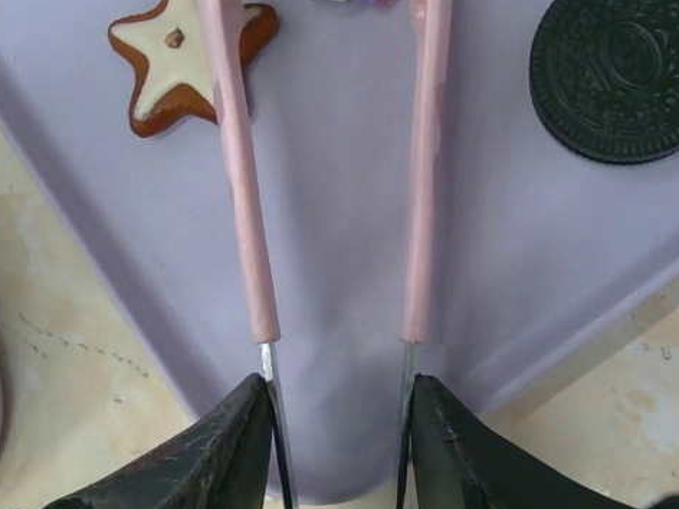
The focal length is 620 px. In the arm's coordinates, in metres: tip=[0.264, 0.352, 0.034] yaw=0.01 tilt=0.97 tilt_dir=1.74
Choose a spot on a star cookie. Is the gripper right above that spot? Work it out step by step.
Star cookie: at (184, 48)
Spot straight below the gripper: (360, 384)
Error right in the picture ≈ -0.046 m
Error up in the picture ≈ 0.090 m
Picture right, in the arm's axes = (cos(yaw), sin(yaw)) = (cos(0.01), sin(0.01)) = (1.000, 0.010)
Picture up, in the arm's axes = (-sin(yaw), cos(yaw)) = (-0.010, 1.000)
Move = error right · picture right + error up · picture up = -0.046 · (1.000, 0.010) + 0.090 · (-0.010, 1.000) = (-0.047, 0.090) m
New position = tip + move = (0.264, 0.352) + (-0.047, 0.090) = (0.217, 0.442) m
Distance to move = √((-0.047)² + 0.090²) = 0.102 m
Lined up (within 0.02 m)? 0.102 ≥ 0.02, so no
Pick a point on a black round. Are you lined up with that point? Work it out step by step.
Black round: at (636, 58)
Spot straight below the gripper: (360, 384)
Error right in the picture ≈ 0.068 m
Error up in the picture ≈ 0.075 m
Picture right, in the arm's axes = (cos(yaw), sin(yaw)) = (cos(0.01), sin(0.01)) = (1.000, 0.010)
Picture up, in the arm's axes = (-sin(yaw), cos(yaw)) = (-0.010, 1.000)
Move = error right · picture right + error up · picture up = 0.068 · (1.000, 0.010) + 0.075 · (-0.010, 1.000) = (0.067, 0.076) m
New position = tip + move = (0.264, 0.352) + (0.067, 0.076) = (0.331, 0.428) m
Distance to move = √(0.067² + 0.076²) = 0.101 m
Lined up (within 0.02 m)? 0.101 ≥ 0.02, so no
